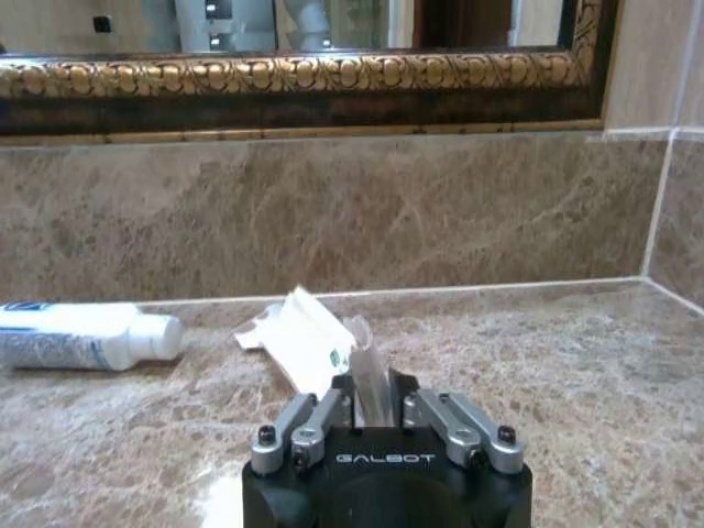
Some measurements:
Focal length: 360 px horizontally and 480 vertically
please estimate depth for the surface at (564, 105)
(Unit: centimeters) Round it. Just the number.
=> 35
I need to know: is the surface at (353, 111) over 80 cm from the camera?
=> no
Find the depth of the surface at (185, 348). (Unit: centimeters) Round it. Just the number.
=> 31
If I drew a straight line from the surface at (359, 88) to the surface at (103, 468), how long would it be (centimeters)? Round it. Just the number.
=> 29
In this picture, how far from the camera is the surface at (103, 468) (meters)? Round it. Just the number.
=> 0.21
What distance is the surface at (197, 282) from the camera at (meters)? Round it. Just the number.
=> 0.37
